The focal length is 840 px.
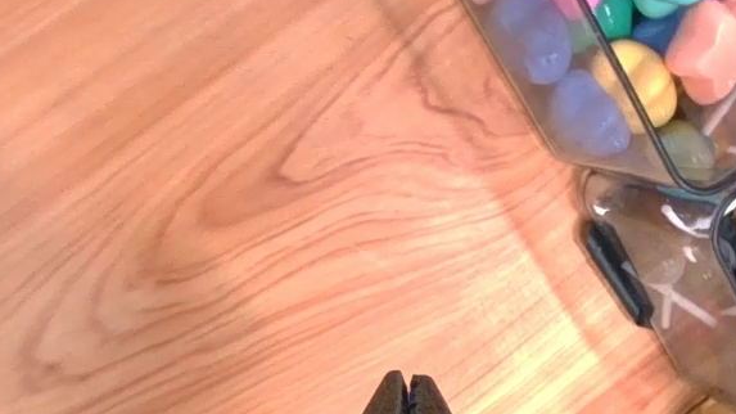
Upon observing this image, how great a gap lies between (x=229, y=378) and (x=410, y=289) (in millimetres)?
51

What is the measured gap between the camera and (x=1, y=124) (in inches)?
7.54

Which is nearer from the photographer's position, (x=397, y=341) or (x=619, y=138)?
(x=619, y=138)

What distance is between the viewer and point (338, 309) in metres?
0.21

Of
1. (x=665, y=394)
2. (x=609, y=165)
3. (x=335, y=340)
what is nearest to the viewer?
(x=609, y=165)

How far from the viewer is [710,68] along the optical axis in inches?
7.28

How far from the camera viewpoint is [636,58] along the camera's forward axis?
19.0cm

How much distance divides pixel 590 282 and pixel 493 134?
0.05 metres

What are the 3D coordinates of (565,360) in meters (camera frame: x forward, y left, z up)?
(0.227, -0.055, -0.043)

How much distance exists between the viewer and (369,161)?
0.21 metres

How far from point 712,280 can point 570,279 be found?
41mm

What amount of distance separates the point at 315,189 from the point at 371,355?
0.150 ft

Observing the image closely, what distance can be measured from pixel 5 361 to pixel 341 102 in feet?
0.33

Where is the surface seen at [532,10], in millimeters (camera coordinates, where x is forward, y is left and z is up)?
(183, -36, 42)

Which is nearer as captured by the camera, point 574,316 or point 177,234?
point 177,234

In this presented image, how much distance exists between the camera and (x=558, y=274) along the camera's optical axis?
223mm

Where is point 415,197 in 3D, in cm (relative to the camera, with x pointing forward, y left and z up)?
(21.3, -1.2, 0.2)

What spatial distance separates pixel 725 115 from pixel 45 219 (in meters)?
0.16

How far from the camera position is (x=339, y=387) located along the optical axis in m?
0.21

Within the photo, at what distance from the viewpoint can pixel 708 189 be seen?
17.1cm

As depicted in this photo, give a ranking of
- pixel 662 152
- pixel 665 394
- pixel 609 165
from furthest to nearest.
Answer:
1. pixel 665 394
2. pixel 609 165
3. pixel 662 152

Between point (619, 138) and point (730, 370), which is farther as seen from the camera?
point (730, 370)

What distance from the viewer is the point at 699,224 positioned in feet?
0.60
